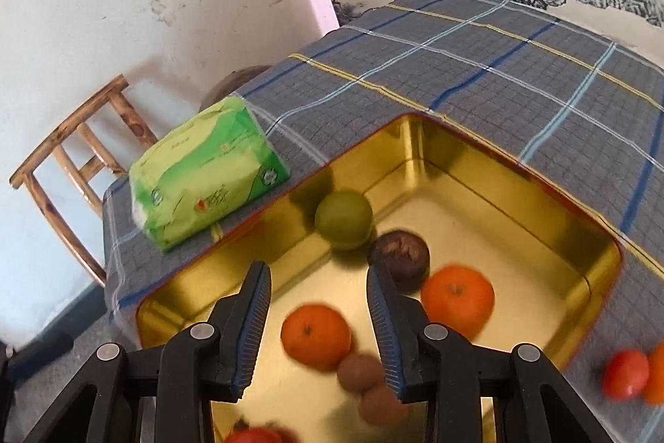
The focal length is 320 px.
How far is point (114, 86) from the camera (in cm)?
63.2
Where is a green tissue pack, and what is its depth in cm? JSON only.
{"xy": [215, 163], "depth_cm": 24.5}
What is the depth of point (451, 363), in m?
0.061
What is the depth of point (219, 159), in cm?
24.6
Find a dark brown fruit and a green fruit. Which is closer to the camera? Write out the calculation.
Dark brown fruit: pixel (360, 373), depth ≈ 14.2 cm
Green fruit: pixel (345, 212), depth ≈ 19.8 cm
Comparison: 14.2 < 19.8
Closer: dark brown fruit
